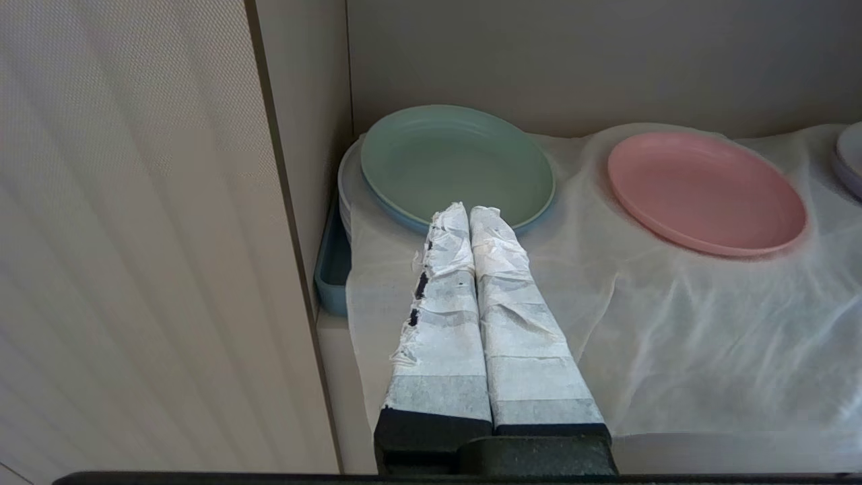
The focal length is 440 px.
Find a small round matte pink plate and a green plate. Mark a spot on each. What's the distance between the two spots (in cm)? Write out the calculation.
Small round matte pink plate: pixel (702, 190), depth: about 47.9 cm
Green plate: pixel (447, 155), depth: about 47.5 cm
Difference in the image plane: about 28.5 cm
Depth difference = 47.9 - 47.5 = 0.4 cm
Straight-line distance = sqrt(difference in the image plane^2 + depth difference^2) = sqrt(28.5^2 + 0.4^2) = 28.5 cm
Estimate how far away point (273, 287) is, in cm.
33.1
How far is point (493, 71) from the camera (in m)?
0.570
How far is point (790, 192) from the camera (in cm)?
45.9
